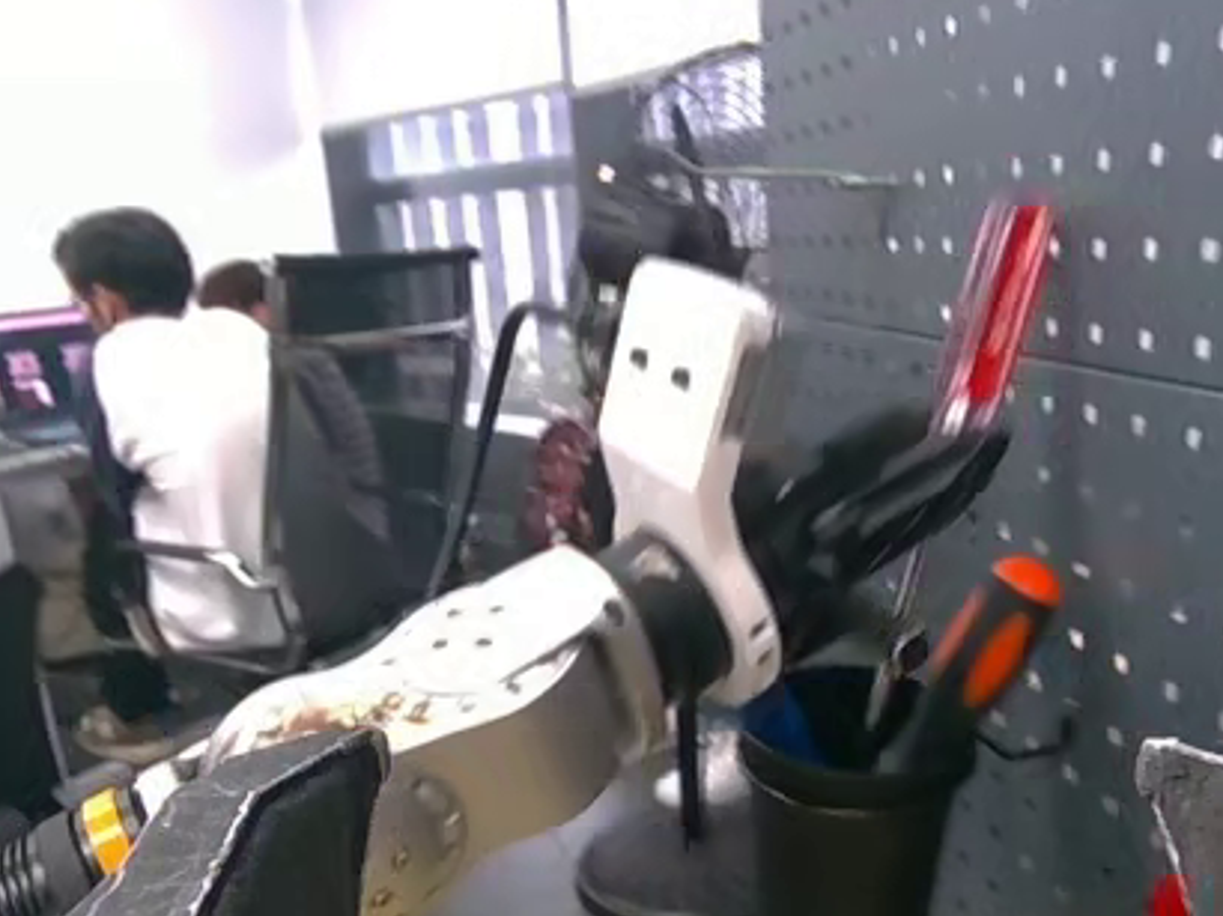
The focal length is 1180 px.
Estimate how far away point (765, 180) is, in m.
0.602
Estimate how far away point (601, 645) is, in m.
0.298
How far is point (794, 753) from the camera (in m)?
0.375
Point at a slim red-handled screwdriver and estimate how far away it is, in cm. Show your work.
Position in the image: (997, 628)
Edge pixels: (910, 771), (1039, 561)
Apparent size = √((1039 - 910)² + (771 - 561)²) = 246 px
Actual size ≈ 7.5 cm
Distance = focal length × actual size / apparent size = 1180 × 7.5 / 246 = 36.0 cm
